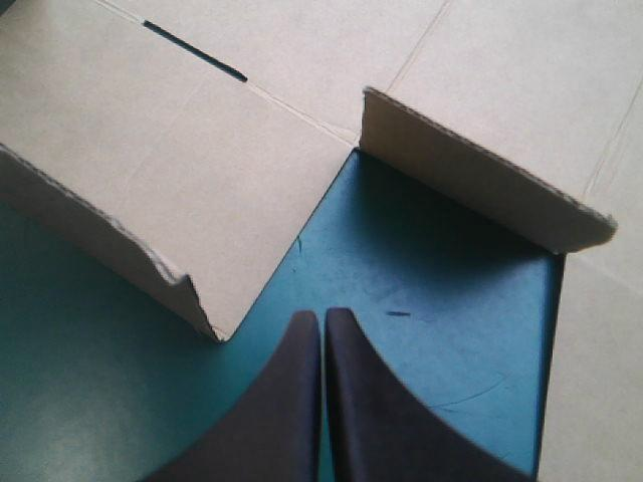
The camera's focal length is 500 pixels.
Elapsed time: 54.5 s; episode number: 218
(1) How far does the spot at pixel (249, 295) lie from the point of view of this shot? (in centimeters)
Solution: Approximately 20.8 centimetres.
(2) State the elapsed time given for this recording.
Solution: The elapsed time is 54.5 s.
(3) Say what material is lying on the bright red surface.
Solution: Cardboard, but the surface is blue-green, not red.
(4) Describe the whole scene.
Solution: A piece of tan cardboard with creases, a narrow slot and some flaps folded up lies on a smooth blue-green surface. Two dark gripper fingers point into the view from the bottom edge, over the bare part of the surface.
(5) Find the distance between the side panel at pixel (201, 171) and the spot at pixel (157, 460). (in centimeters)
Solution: Approximately 11.7 centimetres.
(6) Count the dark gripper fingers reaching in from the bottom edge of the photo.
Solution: There are two dark gripper fingers.
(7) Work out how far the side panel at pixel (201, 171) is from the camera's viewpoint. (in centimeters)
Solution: Approximately 22.3 centimetres.
